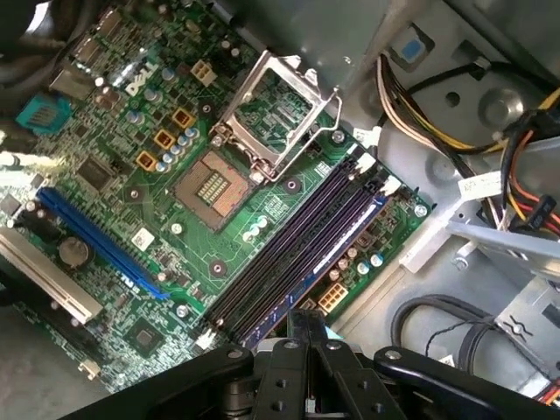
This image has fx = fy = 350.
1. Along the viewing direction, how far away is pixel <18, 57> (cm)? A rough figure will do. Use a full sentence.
In this image, the depth of pixel <18, 57> is roughly 16 cm.
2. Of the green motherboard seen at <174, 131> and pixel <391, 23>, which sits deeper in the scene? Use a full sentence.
Between the green motherboard seen at <174, 131> and pixel <391, 23>, the greater distance from the camera belongs to the green motherboard seen at <174, 131>.
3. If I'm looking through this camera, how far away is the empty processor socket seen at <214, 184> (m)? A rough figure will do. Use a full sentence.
The camera sees the empty processor socket seen at <214, 184> at a depth of 0.23 m.
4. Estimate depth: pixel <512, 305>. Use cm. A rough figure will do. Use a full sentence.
From where the picture was taken, pixel <512, 305> is about 18 cm away.
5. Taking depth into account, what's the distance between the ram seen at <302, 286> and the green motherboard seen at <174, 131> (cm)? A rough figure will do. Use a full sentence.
distance from the ram seen at <302, 286> to the green motherboard seen at <174, 131> is roughly 13 cm
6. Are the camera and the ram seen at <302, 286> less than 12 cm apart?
No
